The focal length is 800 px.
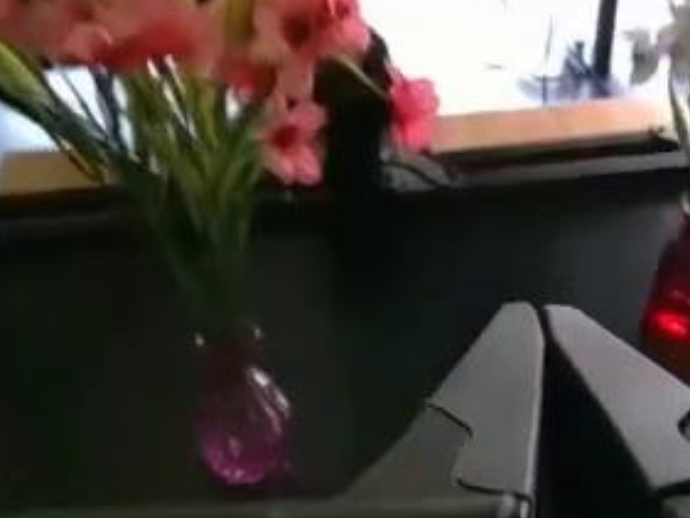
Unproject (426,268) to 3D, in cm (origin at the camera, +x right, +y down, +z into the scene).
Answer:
(7.3, 0.8, 69.9)

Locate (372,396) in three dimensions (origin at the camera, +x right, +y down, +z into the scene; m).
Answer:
(0.022, 0.099, 0.589)

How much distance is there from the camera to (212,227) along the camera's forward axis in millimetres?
371

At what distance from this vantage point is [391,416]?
1.880 ft

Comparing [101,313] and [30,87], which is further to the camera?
[101,313]

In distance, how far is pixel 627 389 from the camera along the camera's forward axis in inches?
2.98

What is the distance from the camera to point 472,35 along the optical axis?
3075mm

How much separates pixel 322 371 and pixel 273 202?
0.699 ft

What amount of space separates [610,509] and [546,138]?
31.58 inches

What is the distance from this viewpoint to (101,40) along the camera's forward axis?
25.5cm

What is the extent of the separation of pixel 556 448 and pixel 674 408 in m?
0.021

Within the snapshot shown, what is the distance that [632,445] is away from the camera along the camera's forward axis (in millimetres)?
65

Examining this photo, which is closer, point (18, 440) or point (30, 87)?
point (30, 87)

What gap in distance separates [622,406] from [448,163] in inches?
29.36

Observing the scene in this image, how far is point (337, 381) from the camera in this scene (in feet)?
1.980

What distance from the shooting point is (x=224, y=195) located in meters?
0.350

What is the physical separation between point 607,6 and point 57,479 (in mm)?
2643

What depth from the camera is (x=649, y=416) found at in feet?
0.228

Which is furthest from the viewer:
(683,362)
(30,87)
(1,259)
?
(1,259)

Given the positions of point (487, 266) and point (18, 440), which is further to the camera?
point (487, 266)

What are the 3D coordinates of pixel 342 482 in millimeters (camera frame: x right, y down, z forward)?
(1, 144, 535)

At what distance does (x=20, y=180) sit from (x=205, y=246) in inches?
19.79

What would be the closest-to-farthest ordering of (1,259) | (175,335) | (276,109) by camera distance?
1. (276,109)
2. (175,335)
3. (1,259)
